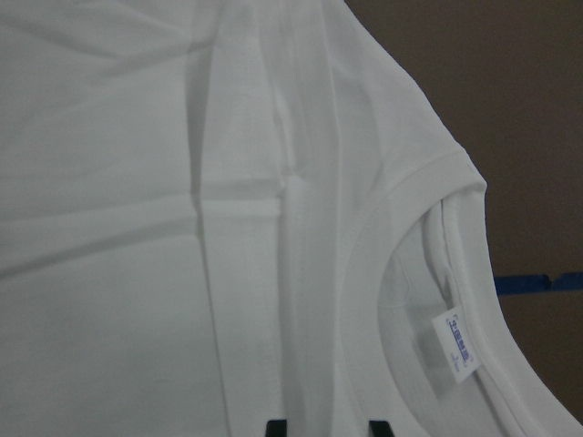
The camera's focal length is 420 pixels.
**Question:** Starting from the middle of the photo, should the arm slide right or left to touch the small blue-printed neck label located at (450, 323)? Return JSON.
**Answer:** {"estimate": "right"}

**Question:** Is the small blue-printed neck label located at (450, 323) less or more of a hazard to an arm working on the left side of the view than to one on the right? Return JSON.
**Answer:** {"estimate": "less"}

